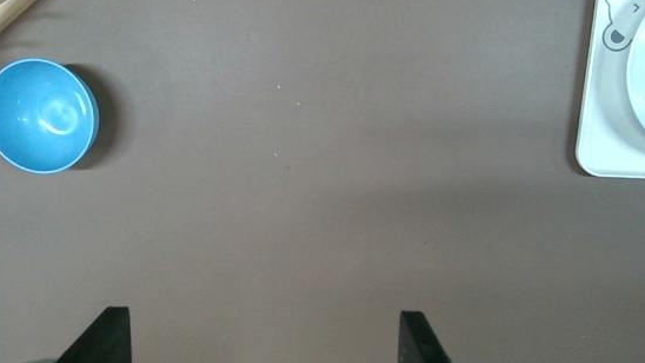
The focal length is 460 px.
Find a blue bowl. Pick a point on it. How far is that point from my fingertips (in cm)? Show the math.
Where the fingertips would meet: at (265, 334), depth ≈ 16.4 cm
Blue bowl: at (40, 114), depth ≈ 57.2 cm
Ahead = object depth - fingertip depth = 57.2 - 16.4 = 40.8 cm
Right of the fingertips ≈ -31.0 cm
Down from the fingertips ≈ -12.1 cm
Distance = √(ahead² + right² + down²) = √(40.8² + (-31.0)² + (-12.1)²) = 52.7 cm
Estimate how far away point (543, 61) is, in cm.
55.8
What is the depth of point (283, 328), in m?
0.623
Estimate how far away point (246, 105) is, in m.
0.577
